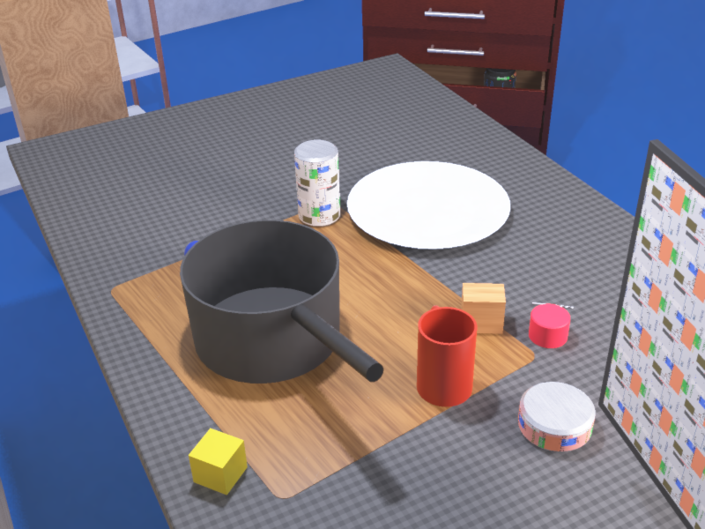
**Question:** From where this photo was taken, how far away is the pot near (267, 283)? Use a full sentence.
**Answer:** The depth of the pot near (267, 283) is 1260mm.

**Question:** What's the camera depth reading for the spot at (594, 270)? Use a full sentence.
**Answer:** The spot at (594, 270) appears at a camera distance of 1288mm.

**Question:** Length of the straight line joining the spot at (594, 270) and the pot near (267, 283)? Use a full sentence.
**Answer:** The real-world distance between the spot at (594, 270) and the pot near (267, 283) is approximately 471mm.

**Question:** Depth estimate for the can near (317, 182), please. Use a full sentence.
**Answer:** The can near (317, 182) is at a depth of 1342mm.

